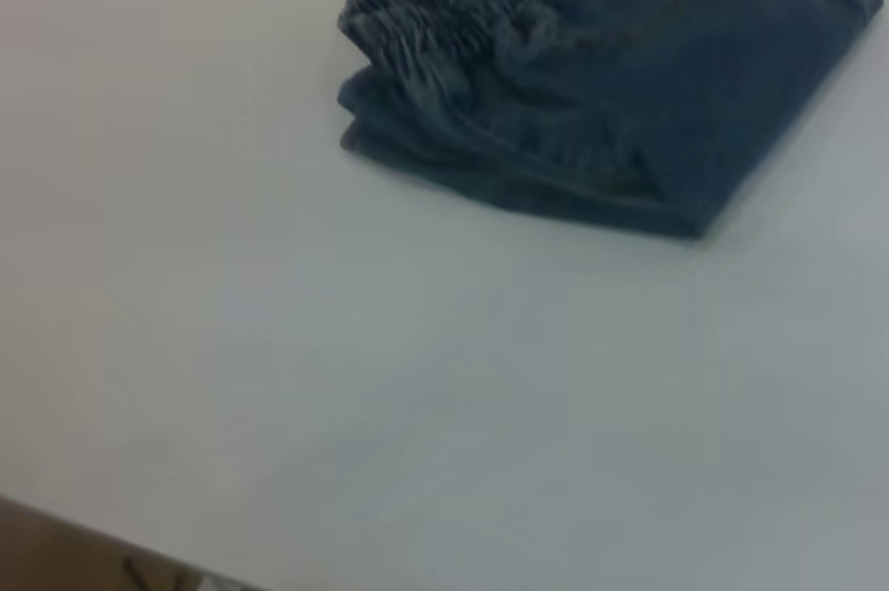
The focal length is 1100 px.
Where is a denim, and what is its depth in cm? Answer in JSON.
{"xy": [606, 82], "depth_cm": 63.8}
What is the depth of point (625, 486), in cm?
55.6
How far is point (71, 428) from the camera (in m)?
0.65
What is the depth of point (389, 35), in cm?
65.9
